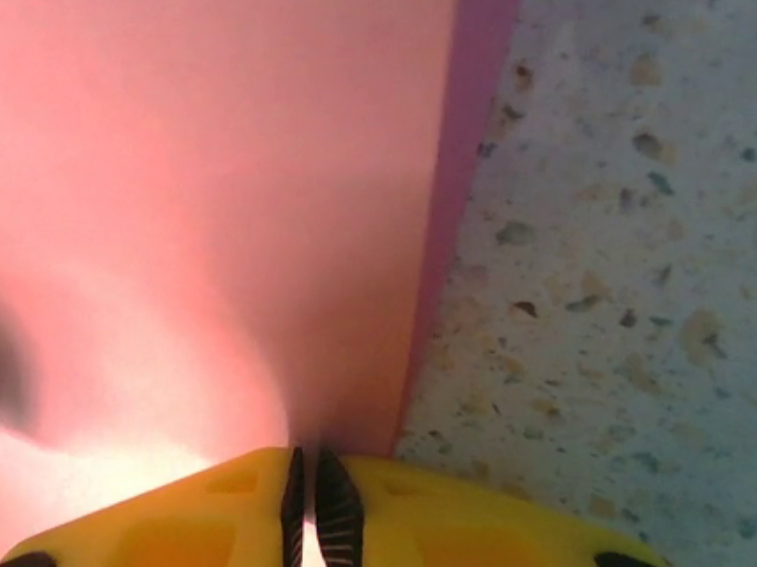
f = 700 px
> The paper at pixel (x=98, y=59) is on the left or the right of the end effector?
left
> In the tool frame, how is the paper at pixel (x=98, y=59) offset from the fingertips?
left by 27 mm, then up by 54 mm, then forward by 14 mm
